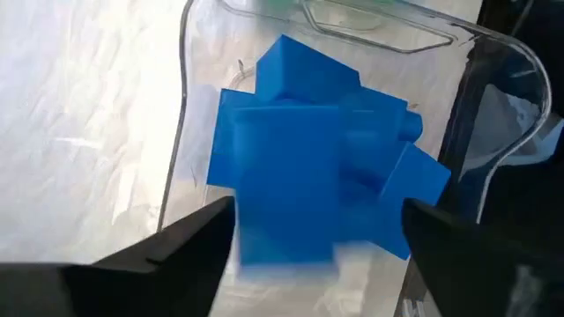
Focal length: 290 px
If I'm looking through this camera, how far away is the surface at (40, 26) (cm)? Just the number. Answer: 20.3
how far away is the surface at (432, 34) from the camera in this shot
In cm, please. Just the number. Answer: 24.0
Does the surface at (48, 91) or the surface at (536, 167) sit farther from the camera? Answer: surface at (536, 167)
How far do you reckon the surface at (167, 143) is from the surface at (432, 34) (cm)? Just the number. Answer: 23.6
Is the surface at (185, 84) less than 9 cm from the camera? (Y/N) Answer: N
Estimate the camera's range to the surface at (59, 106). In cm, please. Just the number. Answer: 20.9
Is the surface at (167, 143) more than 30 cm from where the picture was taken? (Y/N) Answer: N
